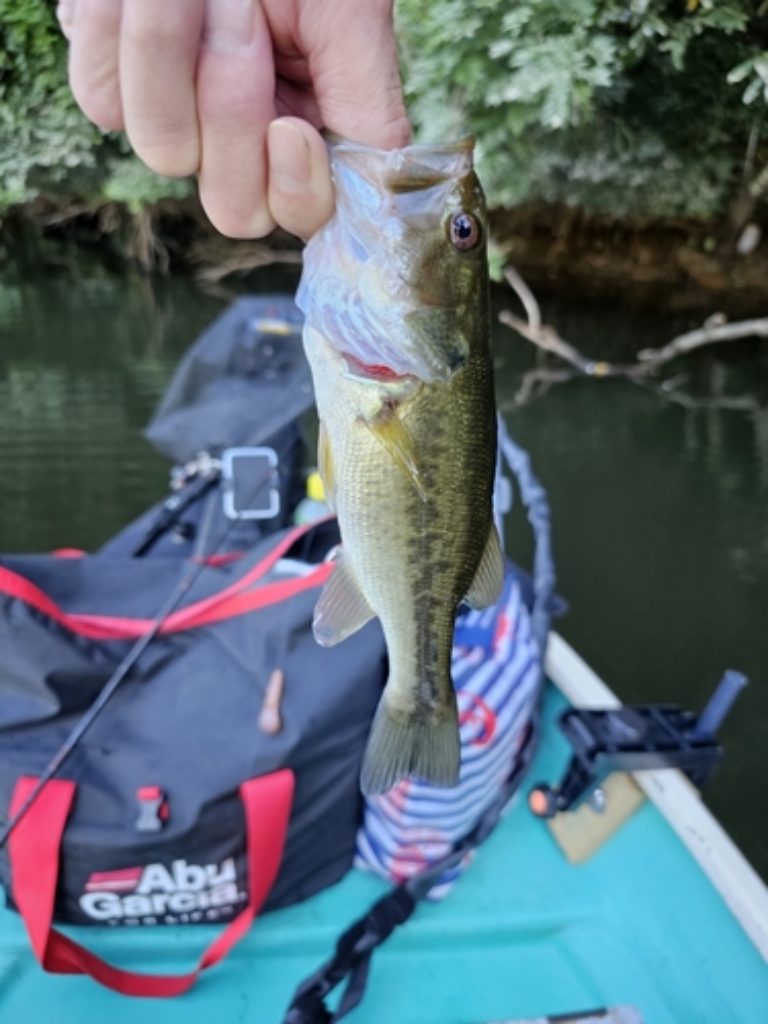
**Question:** Does the spot at (297, 678) appear closer to the camera than the spot at (424, 390) in this picture?
**Answer:** No.

**Question:** How far does the camera sit from the largemouth bass (cm)? Roughly is fine. Tell me briefly.
**Answer:** Close to 32 centimeters.

**Question:** Give the depth of the spot at (353, 203) relative to the camera. Use cm. Roughly is fine. Tell me briefly.
**Answer:** 31 centimeters or so.

**Question:** For this image, determine the depth of the spot at (463, 463). Use cm. Roughly is fine. Tell me briefly.
**Answer:** 32 centimeters or so.

